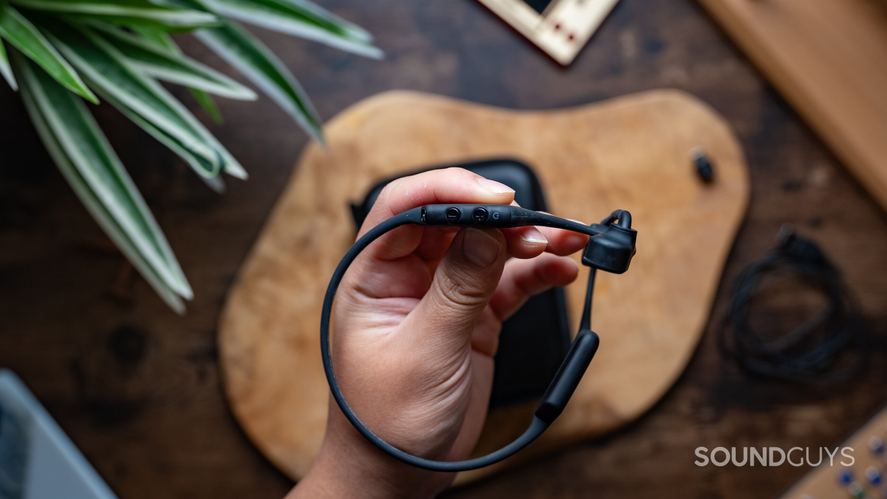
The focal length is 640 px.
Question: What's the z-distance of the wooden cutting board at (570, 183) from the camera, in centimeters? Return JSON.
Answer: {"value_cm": 42.5}

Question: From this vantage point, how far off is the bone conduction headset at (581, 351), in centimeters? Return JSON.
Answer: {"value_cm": 25.2}

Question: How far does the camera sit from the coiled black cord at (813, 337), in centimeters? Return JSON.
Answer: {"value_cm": 45.1}

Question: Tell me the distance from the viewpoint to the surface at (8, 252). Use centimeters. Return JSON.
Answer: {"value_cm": 44.4}

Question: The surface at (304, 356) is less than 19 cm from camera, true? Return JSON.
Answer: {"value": false}

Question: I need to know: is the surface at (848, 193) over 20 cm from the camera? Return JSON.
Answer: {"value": true}

